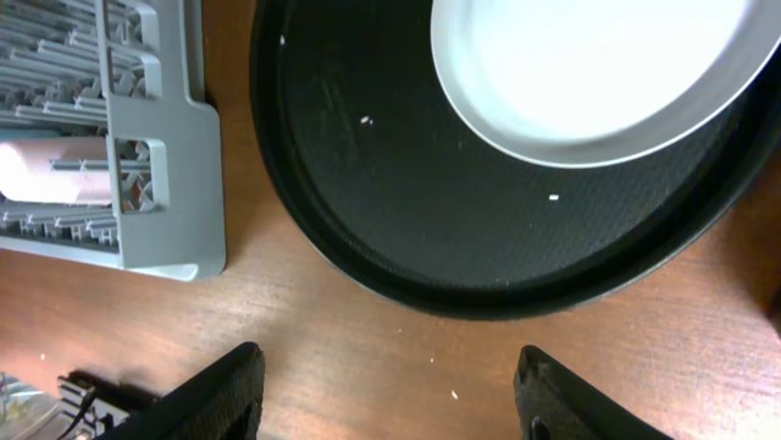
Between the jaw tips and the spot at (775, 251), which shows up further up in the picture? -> The spot at (775, 251)
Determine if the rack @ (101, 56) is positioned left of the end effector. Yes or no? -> Yes
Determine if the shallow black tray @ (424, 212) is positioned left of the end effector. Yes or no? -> No
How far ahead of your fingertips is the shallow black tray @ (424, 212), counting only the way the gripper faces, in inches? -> 8.2 inches
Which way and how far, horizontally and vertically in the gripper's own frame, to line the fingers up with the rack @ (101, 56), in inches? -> 8.7 inches to the left, 2.3 inches up
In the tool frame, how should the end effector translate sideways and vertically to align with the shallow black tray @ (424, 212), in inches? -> 1.1 inches to the right, 2.0 inches down
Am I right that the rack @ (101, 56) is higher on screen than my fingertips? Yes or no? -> Yes
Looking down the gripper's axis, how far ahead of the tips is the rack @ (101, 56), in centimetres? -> 25.2 centimetres
